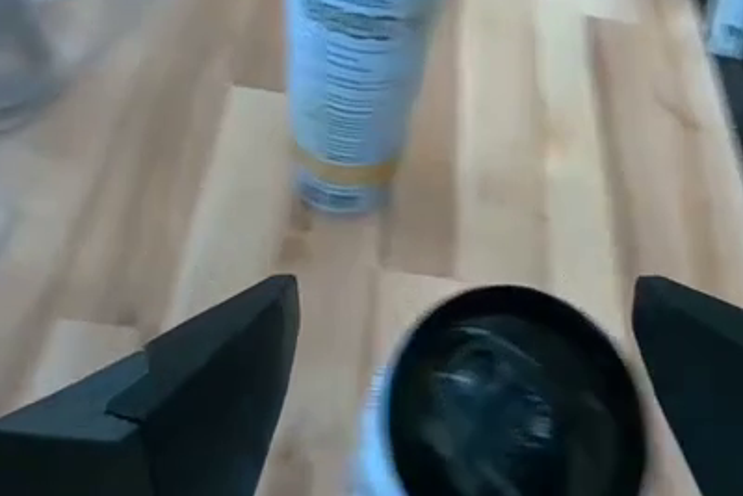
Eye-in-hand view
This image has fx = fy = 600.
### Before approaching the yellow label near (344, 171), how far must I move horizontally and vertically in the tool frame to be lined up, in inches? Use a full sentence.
Aligning the claw with the yellow label near (344, 171) in the end effector's frame takes 1.8 in left and 1.0 in down.

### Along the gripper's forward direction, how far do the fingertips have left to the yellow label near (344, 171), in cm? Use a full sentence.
The approach-axis offset between the TCP and the yellow label near (344, 171) is 16.7 cm.

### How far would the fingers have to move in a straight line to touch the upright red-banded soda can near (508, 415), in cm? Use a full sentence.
The straight-line distance between the gripper tips and the upright red-banded soda can near (508, 415) is 2.6 cm.

